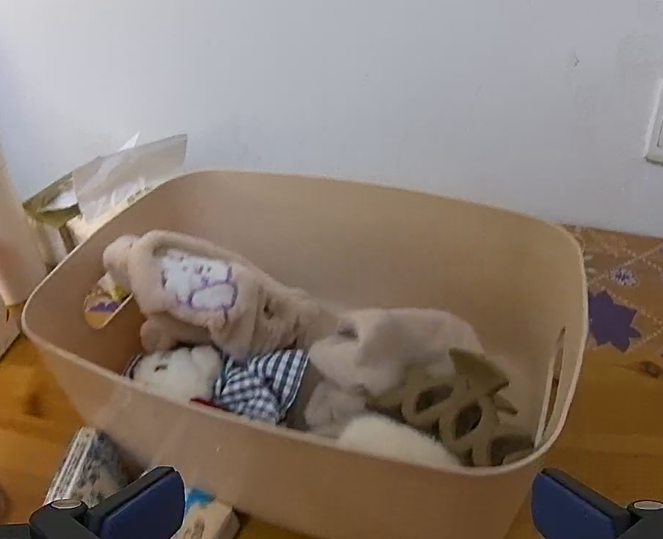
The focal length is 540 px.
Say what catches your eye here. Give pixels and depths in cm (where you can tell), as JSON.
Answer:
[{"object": "beige plastic basket", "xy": [369, 504], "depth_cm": 20.9}, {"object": "small patterned pack", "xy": [195, 537]}, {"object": "checked shirt", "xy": [225, 378], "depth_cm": 29.6}]

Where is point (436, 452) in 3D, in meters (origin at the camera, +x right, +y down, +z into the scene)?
(0.049, 0.085, 0.243)

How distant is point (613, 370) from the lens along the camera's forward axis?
356 millimetres

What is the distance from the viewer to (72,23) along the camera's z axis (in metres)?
0.522

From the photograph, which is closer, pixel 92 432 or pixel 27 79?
pixel 92 432

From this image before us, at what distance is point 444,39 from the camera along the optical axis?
1.540ft

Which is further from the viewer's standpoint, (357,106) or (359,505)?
(357,106)

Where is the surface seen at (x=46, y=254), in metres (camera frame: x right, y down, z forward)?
(-0.280, -0.022, 0.485)

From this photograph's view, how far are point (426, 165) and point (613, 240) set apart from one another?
20.4cm

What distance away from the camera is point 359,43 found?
0.492 m

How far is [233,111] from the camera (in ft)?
1.808

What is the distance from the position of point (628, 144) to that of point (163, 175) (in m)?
0.429

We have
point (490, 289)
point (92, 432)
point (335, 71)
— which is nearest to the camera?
point (92, 432)

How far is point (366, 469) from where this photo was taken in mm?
189

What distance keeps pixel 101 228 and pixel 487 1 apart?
0.372 m

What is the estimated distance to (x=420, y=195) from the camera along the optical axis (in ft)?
1.121

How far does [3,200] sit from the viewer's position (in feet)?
1.352

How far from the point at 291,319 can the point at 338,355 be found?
1.57 inches
